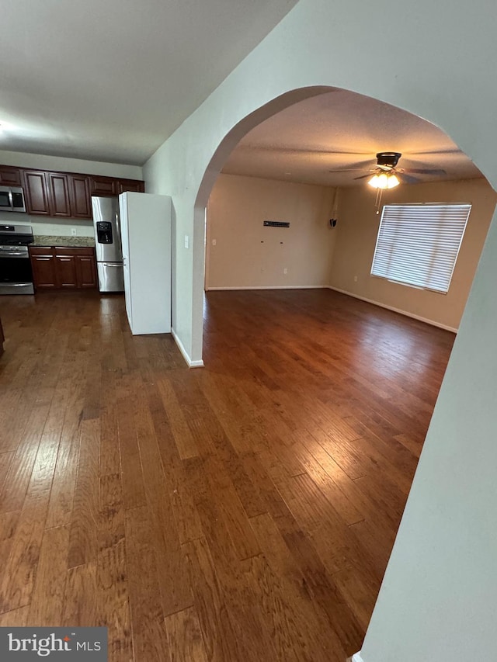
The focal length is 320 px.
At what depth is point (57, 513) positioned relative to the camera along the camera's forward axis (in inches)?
65.0

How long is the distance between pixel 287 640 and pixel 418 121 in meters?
3.40

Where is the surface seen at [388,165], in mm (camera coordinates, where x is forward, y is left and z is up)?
(3914, -1728, 2039)

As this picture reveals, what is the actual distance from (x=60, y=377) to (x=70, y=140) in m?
3.40

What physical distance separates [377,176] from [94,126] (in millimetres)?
3606

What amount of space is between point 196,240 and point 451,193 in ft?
15.0

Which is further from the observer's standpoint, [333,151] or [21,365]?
[333,151]

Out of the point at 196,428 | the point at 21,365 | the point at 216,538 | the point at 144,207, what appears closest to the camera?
the point at 216,538

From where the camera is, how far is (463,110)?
0.67m

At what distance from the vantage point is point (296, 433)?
2412 millimetres

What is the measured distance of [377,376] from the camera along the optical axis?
3480 millimetres

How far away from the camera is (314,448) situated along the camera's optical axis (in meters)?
2.25

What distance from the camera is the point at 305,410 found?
2725 millimetres

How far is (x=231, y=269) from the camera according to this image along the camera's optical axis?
7172mm

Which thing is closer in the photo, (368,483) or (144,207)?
(368,483)

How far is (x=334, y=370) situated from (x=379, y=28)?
119 inches

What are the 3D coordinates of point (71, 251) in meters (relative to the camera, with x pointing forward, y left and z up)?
(5.71, 3.18, 1.44)

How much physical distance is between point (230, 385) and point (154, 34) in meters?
2.52

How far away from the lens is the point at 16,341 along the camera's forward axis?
3.65 m

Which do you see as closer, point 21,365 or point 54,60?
point 54,60

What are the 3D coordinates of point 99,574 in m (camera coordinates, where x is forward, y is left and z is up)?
(1.38, 0.65, -1.06)

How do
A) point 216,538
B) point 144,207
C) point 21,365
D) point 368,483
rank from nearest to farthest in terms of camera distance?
point 216,538 → point 368,483 → point 21,365 → point 144,207

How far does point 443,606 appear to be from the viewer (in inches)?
32.6
